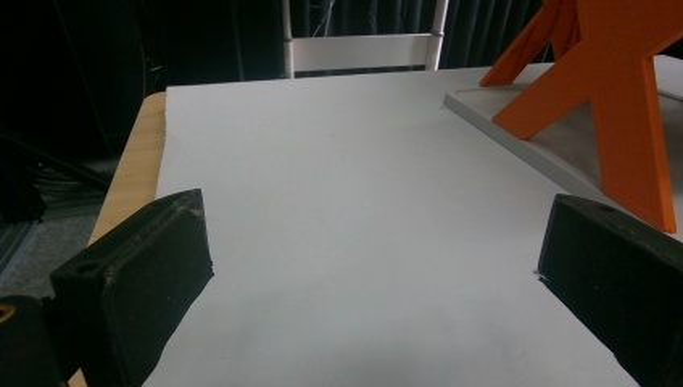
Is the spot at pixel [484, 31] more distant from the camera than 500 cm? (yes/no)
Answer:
No
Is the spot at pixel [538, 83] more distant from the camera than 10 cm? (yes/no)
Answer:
Yes
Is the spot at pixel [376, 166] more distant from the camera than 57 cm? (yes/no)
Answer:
No
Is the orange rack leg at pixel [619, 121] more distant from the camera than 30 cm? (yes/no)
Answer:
No
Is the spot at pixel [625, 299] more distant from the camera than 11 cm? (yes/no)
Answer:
No
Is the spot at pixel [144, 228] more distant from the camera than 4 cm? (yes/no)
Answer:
Yes
